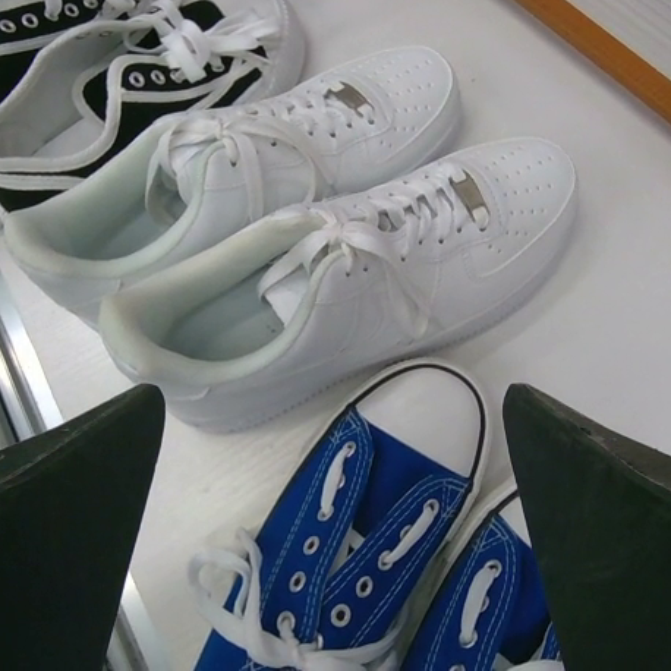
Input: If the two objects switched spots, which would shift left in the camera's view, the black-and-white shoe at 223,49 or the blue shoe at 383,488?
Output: the blue shoe
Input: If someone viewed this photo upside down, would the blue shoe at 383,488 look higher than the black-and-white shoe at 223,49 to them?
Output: yes
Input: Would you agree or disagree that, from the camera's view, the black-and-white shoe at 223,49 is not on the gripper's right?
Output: agree
